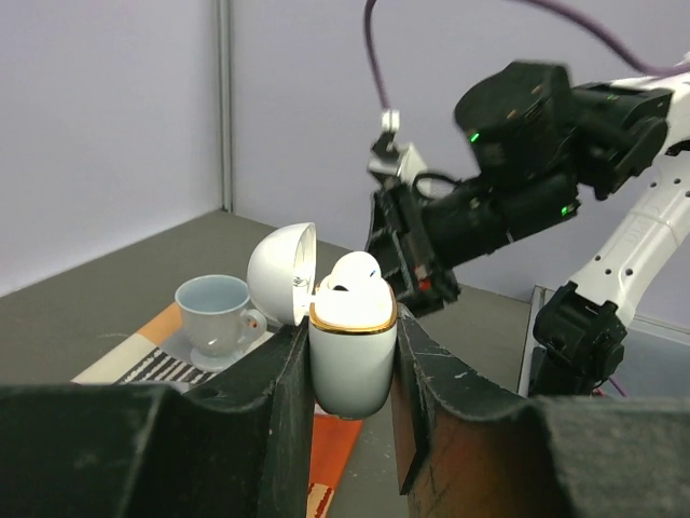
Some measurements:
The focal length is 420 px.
closer to viewer the spot at pixel column 666, row 331 vs the spot at pixel column 102, row 337: spot at pixel column 102, row 337
measured depth of the spot at pixel column 343, row 109 (centimetres): 83.1
the spot at pixel column 2, row 285 distance from viewpoint (centimetres): 62.0
depth at the spot at pixel column 41, row 434 (centimetres): 3.2
deeper object, the spot at pixel column 106, row 79 vs the spot at pixel column 196, row 366: spot at pixel column 106, row 79
